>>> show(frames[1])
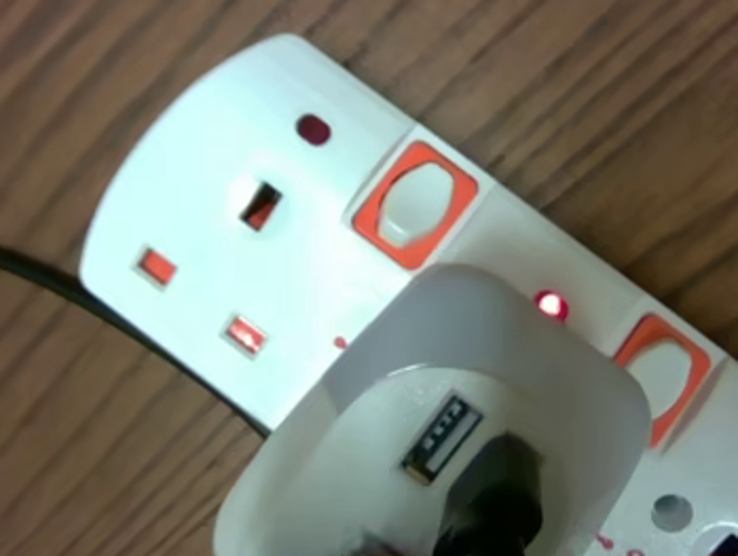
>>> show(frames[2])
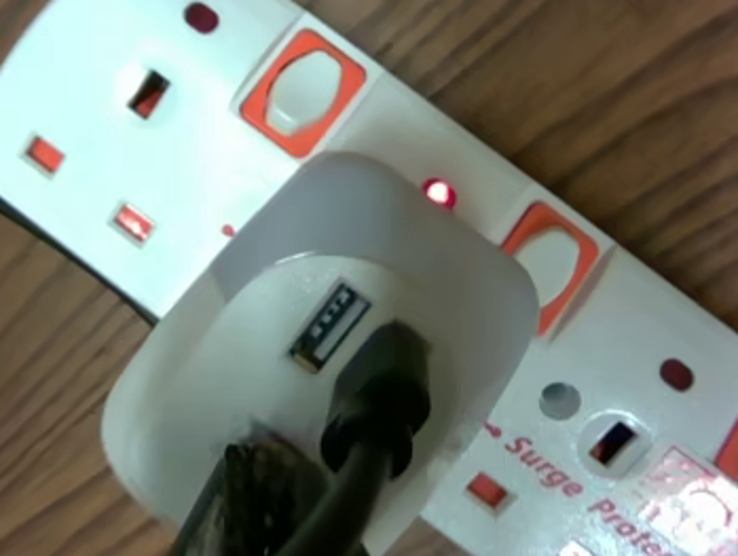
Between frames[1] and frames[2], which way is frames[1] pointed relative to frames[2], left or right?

Left.

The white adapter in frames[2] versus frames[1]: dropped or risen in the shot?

Risen.

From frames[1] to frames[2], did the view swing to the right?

Yes.

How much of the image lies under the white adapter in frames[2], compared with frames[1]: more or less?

More.

